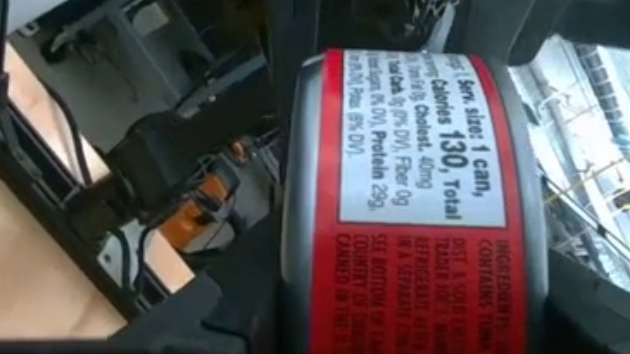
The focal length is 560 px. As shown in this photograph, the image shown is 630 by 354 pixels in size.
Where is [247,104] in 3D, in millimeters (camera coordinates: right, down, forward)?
(-62, -68, 518)

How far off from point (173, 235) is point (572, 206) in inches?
133.06

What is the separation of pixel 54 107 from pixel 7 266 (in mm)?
256

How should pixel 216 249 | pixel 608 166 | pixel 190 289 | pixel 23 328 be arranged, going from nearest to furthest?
1. pixel 190 289
2. pixel 23 328
3. pixel 216 249
4. pixel 608 166

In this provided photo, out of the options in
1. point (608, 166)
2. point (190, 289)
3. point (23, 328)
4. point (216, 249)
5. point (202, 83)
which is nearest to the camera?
point (190, 289)

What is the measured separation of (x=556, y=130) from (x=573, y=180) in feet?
1.345

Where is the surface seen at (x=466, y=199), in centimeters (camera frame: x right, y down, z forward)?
(2.1, 0.3, 7.6)

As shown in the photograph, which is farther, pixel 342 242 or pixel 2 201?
pixel 2 201

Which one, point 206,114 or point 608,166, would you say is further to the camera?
point 608,166

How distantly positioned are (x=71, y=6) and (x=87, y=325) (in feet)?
7.437

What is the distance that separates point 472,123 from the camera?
82 millimetres

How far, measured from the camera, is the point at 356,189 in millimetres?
77

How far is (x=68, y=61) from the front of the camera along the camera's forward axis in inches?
100.78

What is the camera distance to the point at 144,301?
0.634m

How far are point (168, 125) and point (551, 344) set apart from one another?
506 mm

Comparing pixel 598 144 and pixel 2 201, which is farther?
pixel 598 144

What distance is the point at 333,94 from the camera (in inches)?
3.46

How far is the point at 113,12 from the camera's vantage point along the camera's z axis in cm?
269.1

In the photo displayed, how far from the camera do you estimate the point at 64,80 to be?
2451mm

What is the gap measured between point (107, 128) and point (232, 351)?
2.642m

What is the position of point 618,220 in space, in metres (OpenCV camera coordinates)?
(2.310, 0.325, 4.187)

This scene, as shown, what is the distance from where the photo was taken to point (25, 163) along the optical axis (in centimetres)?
55.0

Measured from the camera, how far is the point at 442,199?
7.6 centimetres
